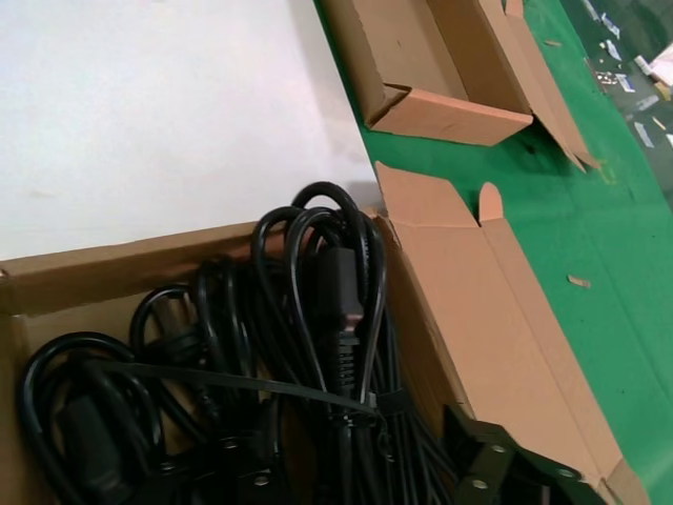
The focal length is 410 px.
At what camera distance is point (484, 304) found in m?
0.33

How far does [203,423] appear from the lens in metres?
0.19

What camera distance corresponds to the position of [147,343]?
0.615 feet

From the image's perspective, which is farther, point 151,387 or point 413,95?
point 413,95

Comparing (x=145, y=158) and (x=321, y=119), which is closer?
(x=145, y=158)

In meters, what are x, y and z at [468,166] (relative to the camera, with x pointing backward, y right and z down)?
(-0.418, 0.132, -0.090)

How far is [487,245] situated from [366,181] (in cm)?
13.6

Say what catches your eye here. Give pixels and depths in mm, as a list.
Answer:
- parts box [464, 315]: 302 mm

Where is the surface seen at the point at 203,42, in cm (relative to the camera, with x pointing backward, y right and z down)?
(-29.1, -9.6, -15.2)

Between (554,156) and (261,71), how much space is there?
394mm

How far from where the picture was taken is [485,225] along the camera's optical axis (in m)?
0.39

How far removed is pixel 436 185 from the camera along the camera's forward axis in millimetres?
343

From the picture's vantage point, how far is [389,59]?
1.369 feet

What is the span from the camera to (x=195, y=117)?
26.4 cm

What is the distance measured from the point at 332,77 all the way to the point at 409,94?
75 mm

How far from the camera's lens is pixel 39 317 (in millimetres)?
179

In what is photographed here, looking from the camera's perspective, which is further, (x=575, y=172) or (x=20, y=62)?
(x=575, y=172)

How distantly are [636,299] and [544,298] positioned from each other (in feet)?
0.60
